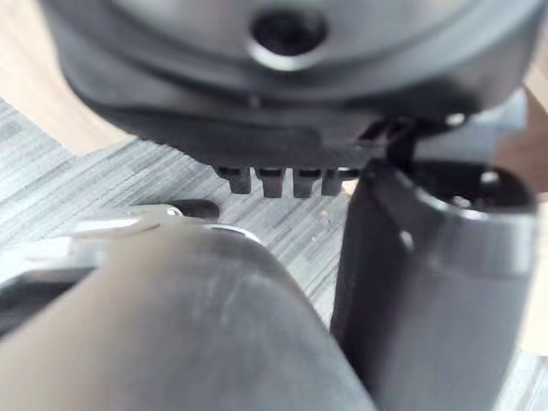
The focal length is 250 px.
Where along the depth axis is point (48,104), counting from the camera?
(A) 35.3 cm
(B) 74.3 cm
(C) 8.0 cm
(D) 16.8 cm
A
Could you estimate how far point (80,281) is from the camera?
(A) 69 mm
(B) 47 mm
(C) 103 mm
C
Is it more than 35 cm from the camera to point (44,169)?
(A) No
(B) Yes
B
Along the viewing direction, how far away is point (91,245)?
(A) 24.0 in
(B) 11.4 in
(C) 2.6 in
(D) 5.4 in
D
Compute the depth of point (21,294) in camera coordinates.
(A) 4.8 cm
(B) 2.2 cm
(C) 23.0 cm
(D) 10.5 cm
D
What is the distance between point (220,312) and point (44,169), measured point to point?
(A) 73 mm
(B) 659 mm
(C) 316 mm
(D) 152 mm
B
